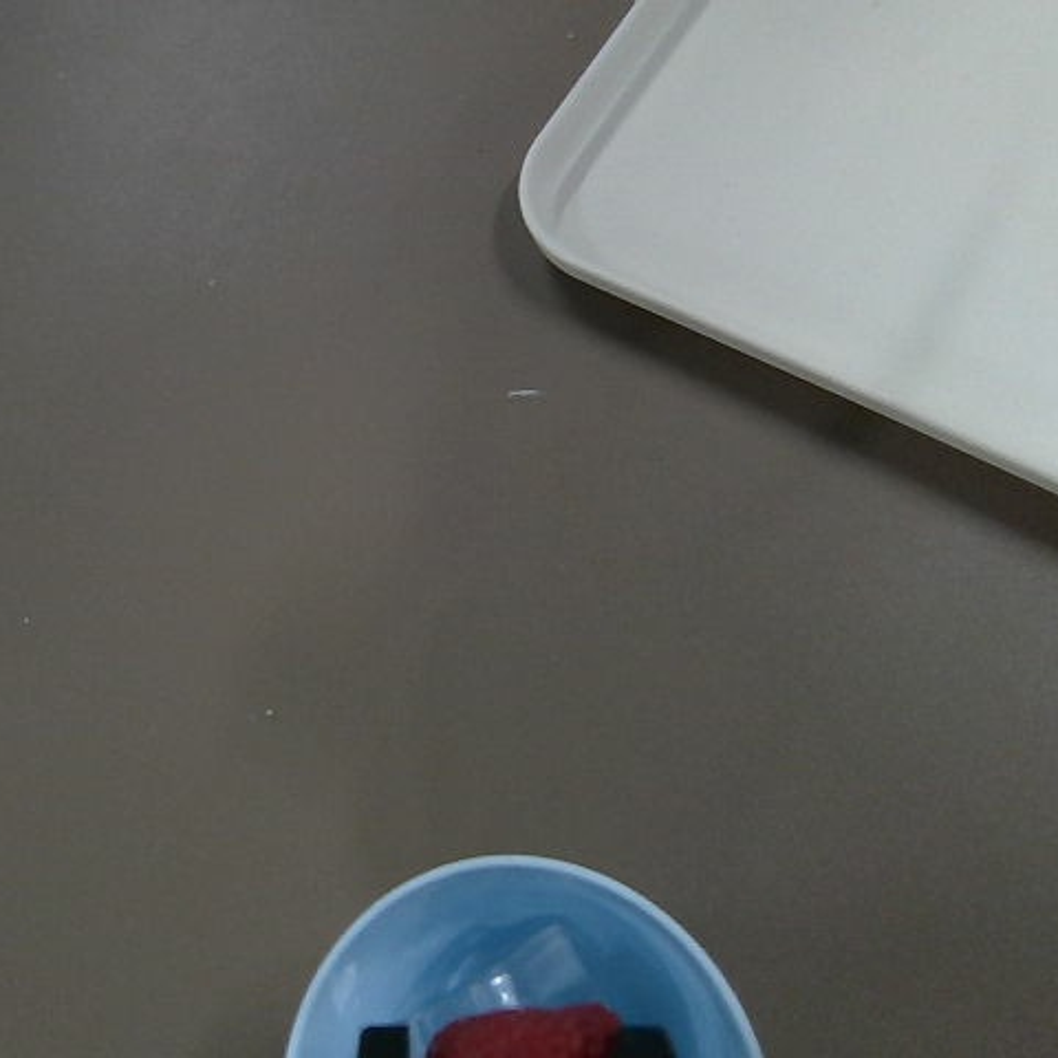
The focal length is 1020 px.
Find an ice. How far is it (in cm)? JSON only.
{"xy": [514, 968], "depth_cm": 20.5}
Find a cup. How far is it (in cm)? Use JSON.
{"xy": [382, 955], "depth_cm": 18.4}
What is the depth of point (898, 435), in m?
0.269
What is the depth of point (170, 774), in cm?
27.5
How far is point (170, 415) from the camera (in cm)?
31.5
